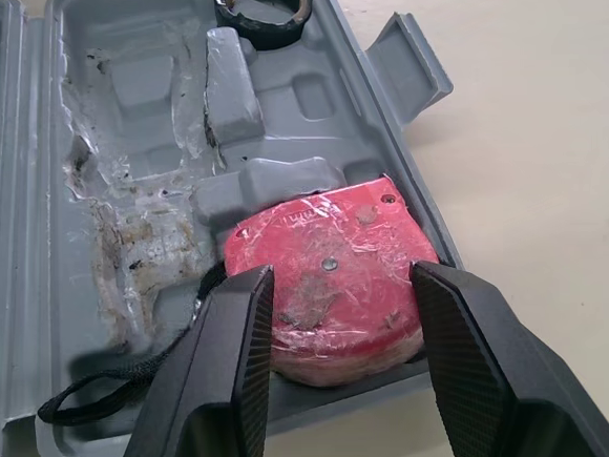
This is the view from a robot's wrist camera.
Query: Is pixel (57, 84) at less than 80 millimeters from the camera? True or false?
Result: False
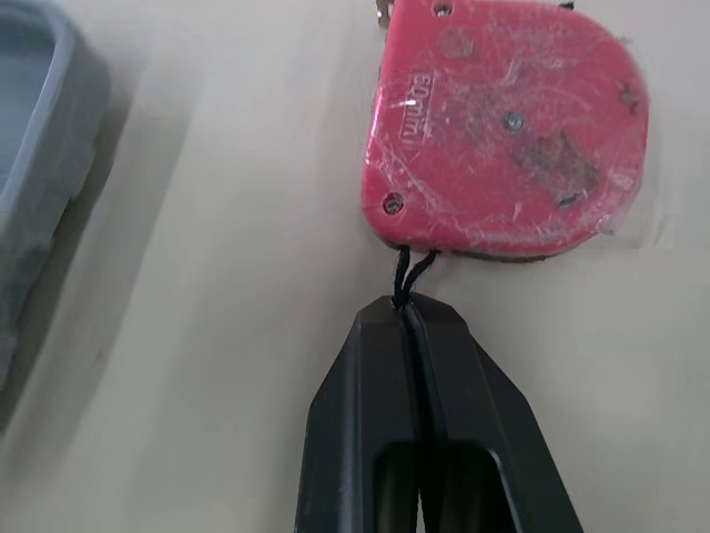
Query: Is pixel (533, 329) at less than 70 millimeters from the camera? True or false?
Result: False
